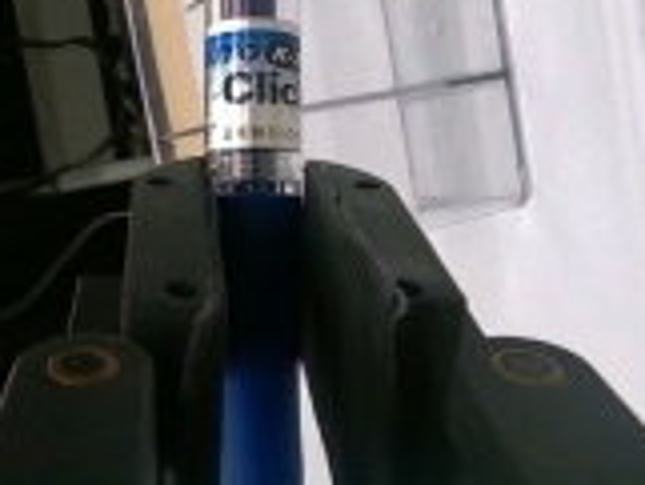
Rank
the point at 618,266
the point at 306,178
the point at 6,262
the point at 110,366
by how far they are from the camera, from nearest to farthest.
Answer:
1. the point at 110,366
2. the point at 306,178
3. the point at 618,266
4. the point at 6,262

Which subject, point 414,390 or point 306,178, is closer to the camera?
point 414,390

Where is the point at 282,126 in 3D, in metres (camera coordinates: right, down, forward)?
(-0.005, -0.013, 0.098)

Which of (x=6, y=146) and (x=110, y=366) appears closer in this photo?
(x=110, y=366)

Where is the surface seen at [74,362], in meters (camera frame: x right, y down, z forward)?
(-0.021, 0.010, 0.073)

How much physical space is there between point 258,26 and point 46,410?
5.0cm

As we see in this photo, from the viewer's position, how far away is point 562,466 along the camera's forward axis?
0.215ft

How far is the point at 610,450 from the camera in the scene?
0.067m

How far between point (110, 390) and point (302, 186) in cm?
4.1

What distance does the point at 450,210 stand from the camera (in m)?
0.320

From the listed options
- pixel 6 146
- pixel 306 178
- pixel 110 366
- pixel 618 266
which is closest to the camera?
pixel 110 366

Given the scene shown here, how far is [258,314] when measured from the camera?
99 millimetres

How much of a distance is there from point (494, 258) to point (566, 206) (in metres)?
0.039

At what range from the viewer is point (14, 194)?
159.8cm

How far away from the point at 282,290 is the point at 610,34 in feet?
0.608

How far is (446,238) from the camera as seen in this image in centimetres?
33.0

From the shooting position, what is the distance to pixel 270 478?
10.0cm

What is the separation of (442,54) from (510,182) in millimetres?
51

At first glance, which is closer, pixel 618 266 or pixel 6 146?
pixel 618 266

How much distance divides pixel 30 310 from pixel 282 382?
1766 millimetres

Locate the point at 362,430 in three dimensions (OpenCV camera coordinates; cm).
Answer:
(0.3, 1.8, 8.5)

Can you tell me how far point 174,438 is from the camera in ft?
0.249

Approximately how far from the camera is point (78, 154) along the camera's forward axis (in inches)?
65.54
